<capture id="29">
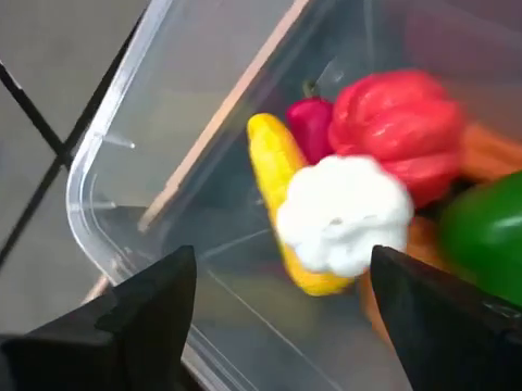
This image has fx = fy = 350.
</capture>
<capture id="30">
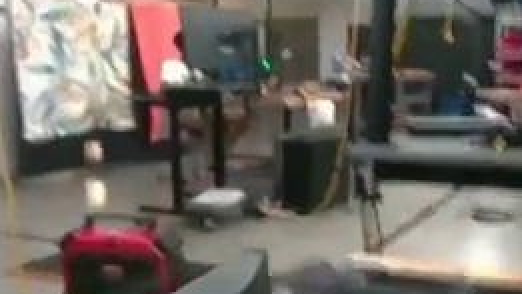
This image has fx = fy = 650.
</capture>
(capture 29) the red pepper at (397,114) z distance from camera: 19 cm.
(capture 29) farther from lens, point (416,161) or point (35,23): Point (35,23).
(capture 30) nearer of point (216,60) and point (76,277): Point (76,277).
